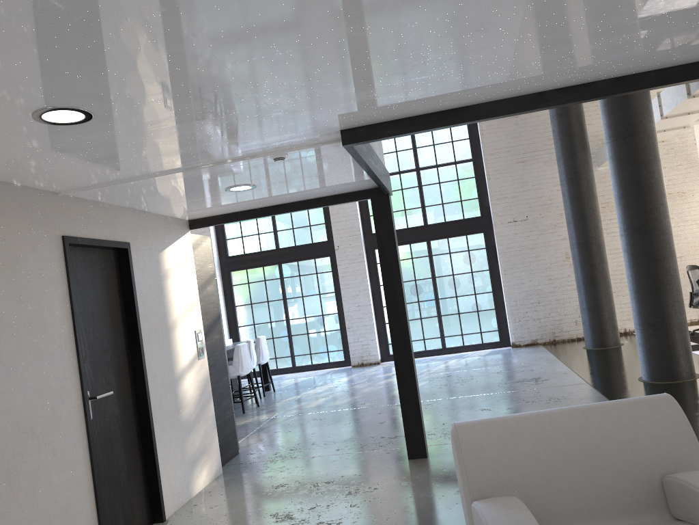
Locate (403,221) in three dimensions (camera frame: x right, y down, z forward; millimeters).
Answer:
(1059, -988, 11810)

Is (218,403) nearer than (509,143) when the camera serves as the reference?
Yes

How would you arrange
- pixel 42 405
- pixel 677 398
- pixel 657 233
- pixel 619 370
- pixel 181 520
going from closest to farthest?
pixel 42 405
pixel 181 520
pixel 677 398
pixel 657 233
pixel 619 370

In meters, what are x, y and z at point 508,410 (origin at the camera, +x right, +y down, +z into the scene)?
(1.63, 1.42, 6.23)

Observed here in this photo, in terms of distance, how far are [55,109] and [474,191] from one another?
995cm

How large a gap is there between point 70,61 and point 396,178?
10.1 m

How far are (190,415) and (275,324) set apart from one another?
287 inches

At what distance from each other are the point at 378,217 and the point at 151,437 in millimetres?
2434

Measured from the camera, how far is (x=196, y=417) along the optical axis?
200 inches

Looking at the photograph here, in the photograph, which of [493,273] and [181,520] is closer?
[181,520]

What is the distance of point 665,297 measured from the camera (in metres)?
6.46

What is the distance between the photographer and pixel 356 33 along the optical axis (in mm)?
2026

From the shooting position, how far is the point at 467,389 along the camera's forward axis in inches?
302

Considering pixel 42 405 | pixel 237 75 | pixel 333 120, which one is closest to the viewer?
pixel 237 75

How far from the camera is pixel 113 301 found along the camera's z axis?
166 inches

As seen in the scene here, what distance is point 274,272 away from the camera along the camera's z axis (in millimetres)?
12266

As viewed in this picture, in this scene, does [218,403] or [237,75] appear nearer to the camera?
[237,75]

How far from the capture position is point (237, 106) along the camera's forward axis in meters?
2.59

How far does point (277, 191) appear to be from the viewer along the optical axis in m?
4.71

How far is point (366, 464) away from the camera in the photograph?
502 cm

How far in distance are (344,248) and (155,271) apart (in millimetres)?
7099

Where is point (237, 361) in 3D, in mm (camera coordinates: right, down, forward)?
(-1535, 1228, 8326)

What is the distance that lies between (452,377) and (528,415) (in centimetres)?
624
